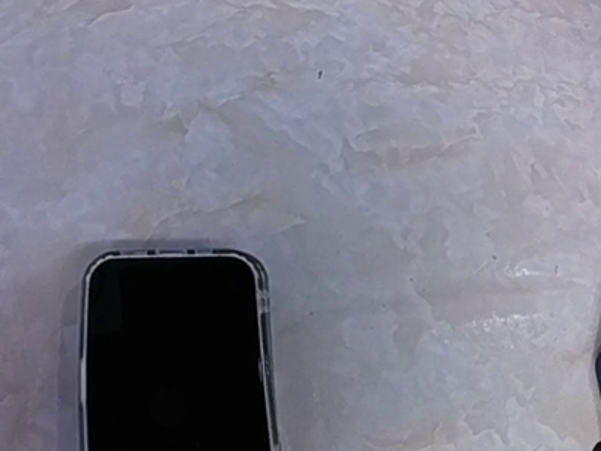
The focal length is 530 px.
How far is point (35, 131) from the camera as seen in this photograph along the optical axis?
254 mm

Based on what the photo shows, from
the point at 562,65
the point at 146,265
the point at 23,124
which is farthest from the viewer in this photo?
the point at 562,65

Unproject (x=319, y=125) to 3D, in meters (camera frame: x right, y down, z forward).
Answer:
(0.009, -0.052, 0.275)

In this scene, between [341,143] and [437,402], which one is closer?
[437,402]

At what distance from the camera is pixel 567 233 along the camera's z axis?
0.875 feet

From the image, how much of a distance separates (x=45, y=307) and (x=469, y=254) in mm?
203

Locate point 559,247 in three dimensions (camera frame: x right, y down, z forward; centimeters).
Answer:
(13.9, 1.2, 26.2)

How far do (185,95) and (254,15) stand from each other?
2.84 inches

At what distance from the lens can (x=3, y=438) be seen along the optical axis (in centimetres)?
19.2

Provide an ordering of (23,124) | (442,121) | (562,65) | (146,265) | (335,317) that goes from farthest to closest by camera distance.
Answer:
(562,65)
(442,121)
(23,124)
(335,317)
(146,265)

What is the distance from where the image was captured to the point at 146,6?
297mm

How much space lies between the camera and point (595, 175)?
0.940ft

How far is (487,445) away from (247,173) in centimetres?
17.1

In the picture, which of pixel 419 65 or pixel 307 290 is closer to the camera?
pixel 307 290

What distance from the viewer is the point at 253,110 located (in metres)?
0.274

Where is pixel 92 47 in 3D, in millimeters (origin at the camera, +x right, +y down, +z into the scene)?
(-122, -101, 280)

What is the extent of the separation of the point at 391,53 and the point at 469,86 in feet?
0.168

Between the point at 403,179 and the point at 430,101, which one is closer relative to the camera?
the point at 403,179

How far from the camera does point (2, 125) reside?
25.3cm

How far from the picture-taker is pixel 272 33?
11.74 inches

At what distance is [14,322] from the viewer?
0.702 feet

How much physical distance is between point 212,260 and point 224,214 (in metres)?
0.037
